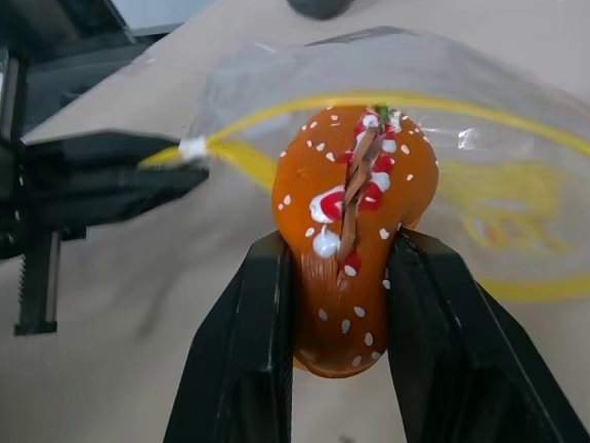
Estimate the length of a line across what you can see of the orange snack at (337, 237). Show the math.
Actual span: about 5.7 cm
Edge pixels: (299, 361), (378, 108)
Apparent span = sqrt((378 - 299)^2 + (361 - 108)^2) = 265 px
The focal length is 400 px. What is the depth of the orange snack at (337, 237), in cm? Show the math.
Distance from the camera = focal length * actual span / apparent span = 400 * 5.7 / 265 = 8.6 cm
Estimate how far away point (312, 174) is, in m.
0.082
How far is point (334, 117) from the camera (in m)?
0.092
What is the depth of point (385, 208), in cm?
7.9
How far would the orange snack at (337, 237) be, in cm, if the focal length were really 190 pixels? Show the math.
Distance from the camera = focal length * actual span / apparent span = 190 * 5.7 / 265 = 4.1 cm
